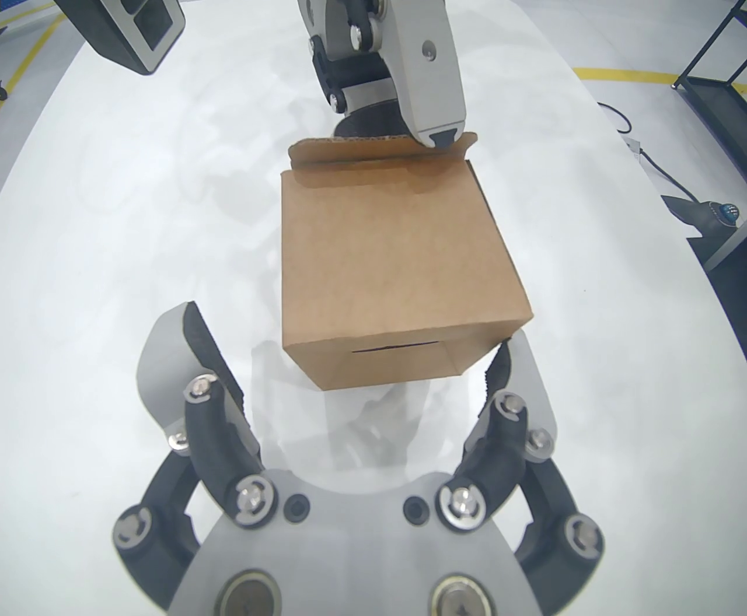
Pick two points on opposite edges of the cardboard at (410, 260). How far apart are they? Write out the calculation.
True size: about 7.7 cm
Edges: (281, 266), (509, 256)
Apparent size = sqrt((509 - 281)^2 + (266 - 256)^2) = 228 px
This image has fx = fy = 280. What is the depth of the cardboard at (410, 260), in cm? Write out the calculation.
Depth = focal length * true size / apparent size = 280 * 7.7 / 228 = 9.5 cm
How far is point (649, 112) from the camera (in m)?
1.152
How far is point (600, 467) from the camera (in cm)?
15.1
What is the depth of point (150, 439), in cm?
15.2
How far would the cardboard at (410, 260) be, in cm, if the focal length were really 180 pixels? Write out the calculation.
Depth = focal length * true size / apparent size = 180 * 7.7 / 228 = 6.1 cm
